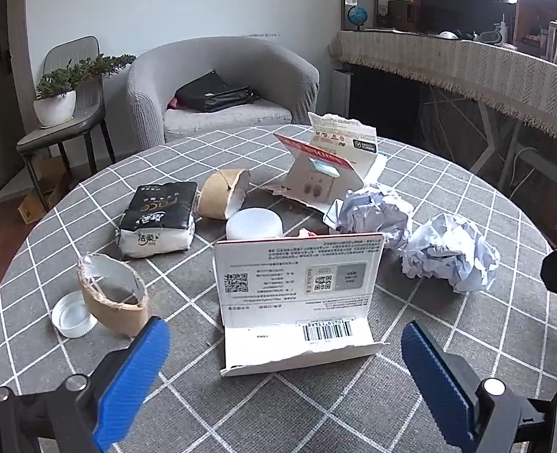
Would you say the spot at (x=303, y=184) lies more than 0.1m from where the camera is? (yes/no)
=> Yes
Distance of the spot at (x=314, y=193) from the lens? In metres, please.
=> 0.257m
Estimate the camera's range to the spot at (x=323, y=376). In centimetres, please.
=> 12.6cm
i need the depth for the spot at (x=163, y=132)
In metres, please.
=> 0.964m
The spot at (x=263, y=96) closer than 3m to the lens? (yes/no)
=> Yes
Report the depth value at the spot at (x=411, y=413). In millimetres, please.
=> 106mm
